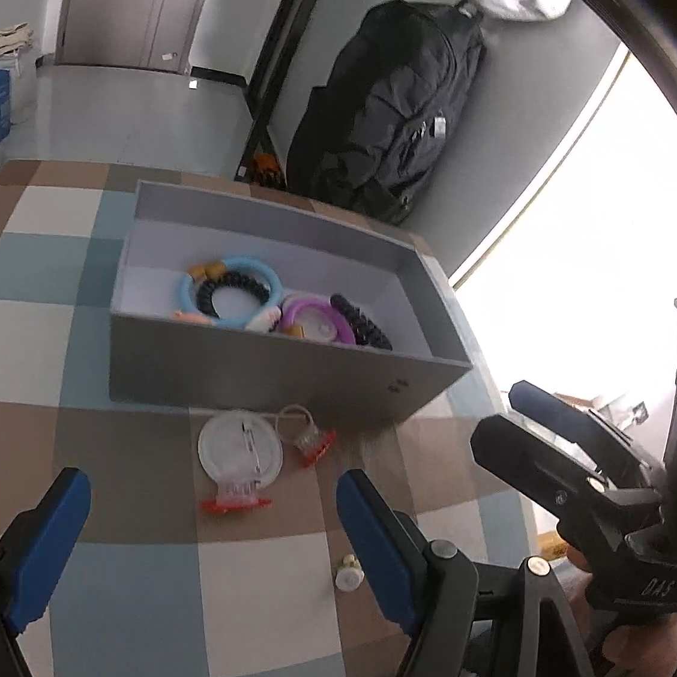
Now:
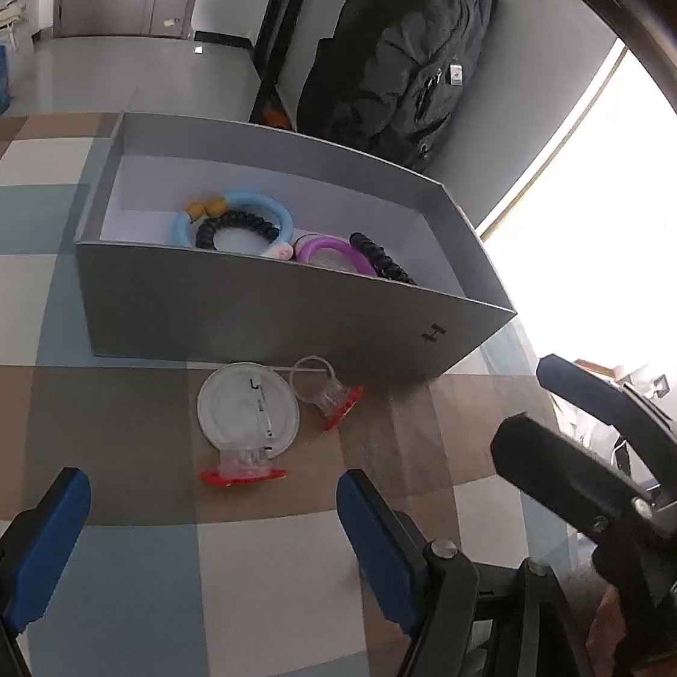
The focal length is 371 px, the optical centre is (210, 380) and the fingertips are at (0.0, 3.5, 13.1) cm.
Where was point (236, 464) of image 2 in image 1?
[231, 494]
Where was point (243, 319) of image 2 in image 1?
[239, 377]
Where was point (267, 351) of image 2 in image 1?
[257, 401]
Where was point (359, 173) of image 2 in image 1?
[342, 242]
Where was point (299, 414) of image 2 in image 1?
[283, 453]
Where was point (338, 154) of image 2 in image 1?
[323, 226]
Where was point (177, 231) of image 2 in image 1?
[181, 292]
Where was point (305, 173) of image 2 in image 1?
[293, 241]
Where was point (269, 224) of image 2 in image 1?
[260, 285]
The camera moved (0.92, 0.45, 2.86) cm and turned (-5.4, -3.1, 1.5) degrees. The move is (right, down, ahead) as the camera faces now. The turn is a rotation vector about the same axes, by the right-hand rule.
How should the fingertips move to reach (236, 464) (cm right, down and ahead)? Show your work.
Same point in image 1: (231, 494)
Lens distortion: small
Without the rotation = (231, 494) rotated by (5.4, 3.1, -1.5) degrees = (253, 456)
Disparity in x = 253 − 236 = 17 px
Pixels from centre = 253 − 210 = 43 px
Depth = (focal length × move right − pixels from centre × move ahead) / disparity = (371 × 0.92 − 43 × 2.86) / 17 = (341.32 − 122.98) / 17 = 218.34 / 17 = 12.8 cm
Right of the camera = (x − centre x) × depth / focal length = (236 − 210) × 12.8 / 371 = 0.9 cm
Down from the camera = (y − centre y) × depth / focal length = (464 − 380) × 12.8 / 371 = 2.9 cm
From the fingertips = (right, down, depth) − fingertips = (0.9, 2.9, 12.8) − (0.0, 3.5, 13.1) = (0.9, -0.6, -0.3) cm
Between the fingers? yes
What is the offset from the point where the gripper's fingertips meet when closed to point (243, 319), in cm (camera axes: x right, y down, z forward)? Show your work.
Same point in image 1: (239, 377)
Lens distortion: small
Without the rotation = (239, 377) rotated by (5.4, 3.1, -1.5) degrees = (259, 341)
Disparity in y = 341 − 319 = 22 px
Pixels from centre = 341 − 380 = -39 px
Depth = (focal length × move down − pixels from centre × move ahead) / disparity = (371 × 0.45 − (-39) × 2.86) / 22 = (166.95 − (-111.54)) / 22 = 278.49 / 22 = 12.7 cm
Right of the camera = (x − centre x) × depth / focal length = (243 − 210) × 12.7 / 371 = 1.1 cm
Down from the camera = (y − centre y) × depth / focal length = (319 − 380) × 12.7 / 371 = -2.1 cm
From the fingertips = (right, down, depth) − fingertips = (1.1, -2.1, 12.7) − (0.0, 3.5, 13.1) = (1.1, -5.6, -0.4) cm
Between the fingers? no
